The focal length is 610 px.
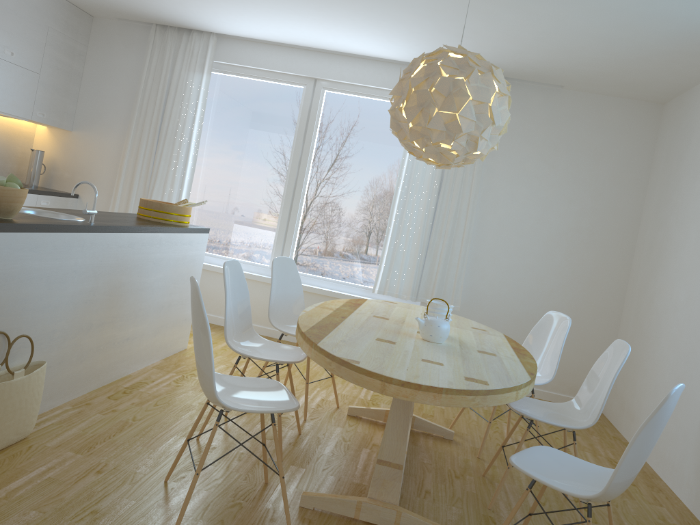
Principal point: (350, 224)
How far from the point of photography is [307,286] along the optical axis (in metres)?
5.57

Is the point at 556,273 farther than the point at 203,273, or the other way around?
the point at 203,273

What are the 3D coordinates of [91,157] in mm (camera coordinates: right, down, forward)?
(-2543, -658, 5963)

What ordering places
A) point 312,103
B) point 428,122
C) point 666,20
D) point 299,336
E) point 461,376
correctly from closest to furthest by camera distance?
point 461,376 → point 299,336 → point 428,122 → point 666,20 → point 312,103

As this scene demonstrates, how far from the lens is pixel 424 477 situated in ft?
10.2

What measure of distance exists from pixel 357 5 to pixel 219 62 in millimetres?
2066

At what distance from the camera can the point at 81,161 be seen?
5976mm

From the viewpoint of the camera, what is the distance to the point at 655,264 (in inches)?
182

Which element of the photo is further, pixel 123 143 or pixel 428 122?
pixel 123 143

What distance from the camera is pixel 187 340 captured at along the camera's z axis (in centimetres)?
468

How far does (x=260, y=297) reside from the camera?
224 inches

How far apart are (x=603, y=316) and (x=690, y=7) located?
9.17 ft

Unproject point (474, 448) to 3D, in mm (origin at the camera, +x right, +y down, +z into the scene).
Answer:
(760, 1370, 3705)

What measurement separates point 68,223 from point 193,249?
1.53 metres

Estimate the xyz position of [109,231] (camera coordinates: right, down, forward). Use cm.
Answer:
(-130, 4, 328)

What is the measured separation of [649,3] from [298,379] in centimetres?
330

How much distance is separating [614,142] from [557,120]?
1.70 feet

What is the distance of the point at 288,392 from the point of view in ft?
8.36

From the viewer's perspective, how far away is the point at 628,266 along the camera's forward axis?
17.1ft

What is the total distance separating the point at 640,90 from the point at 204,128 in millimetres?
3899

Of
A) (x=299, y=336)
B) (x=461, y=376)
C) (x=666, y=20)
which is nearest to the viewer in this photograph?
(x=461, y=376)

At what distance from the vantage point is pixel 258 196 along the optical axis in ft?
19.0

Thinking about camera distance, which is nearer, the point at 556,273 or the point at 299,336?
the point at 299,336
